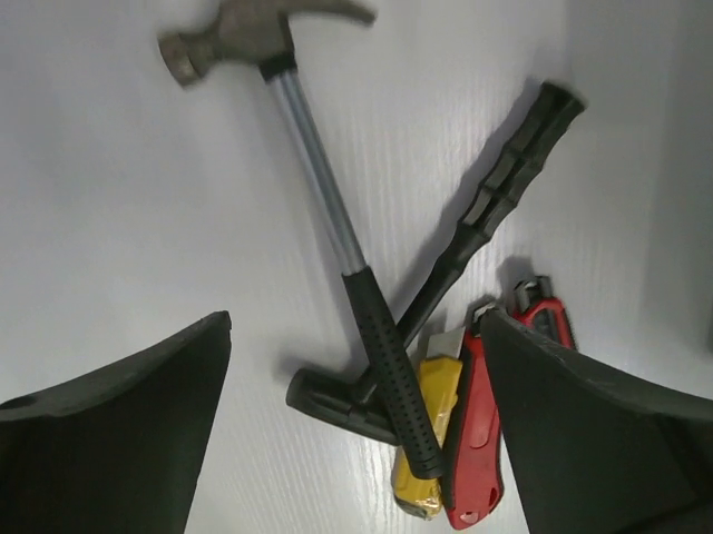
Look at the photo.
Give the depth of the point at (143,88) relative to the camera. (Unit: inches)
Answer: 6.8
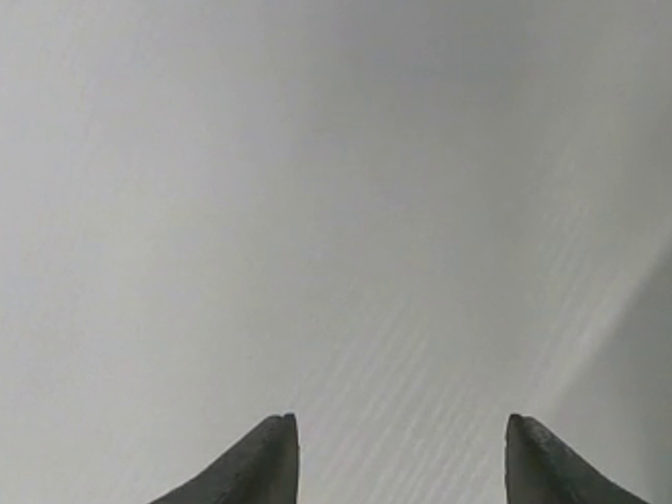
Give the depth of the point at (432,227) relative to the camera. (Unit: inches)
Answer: 9.8
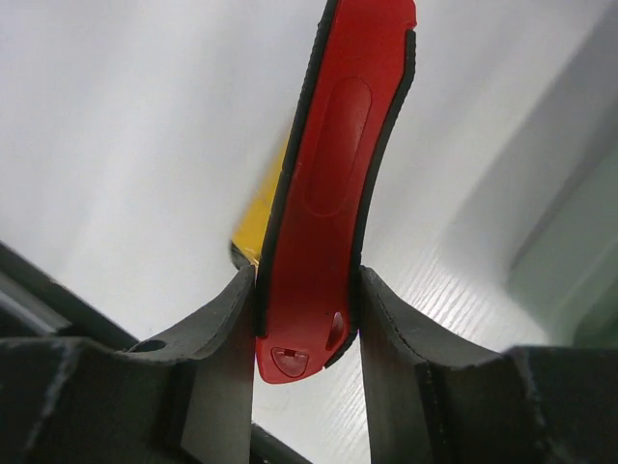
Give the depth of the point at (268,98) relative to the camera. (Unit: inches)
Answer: 10.9
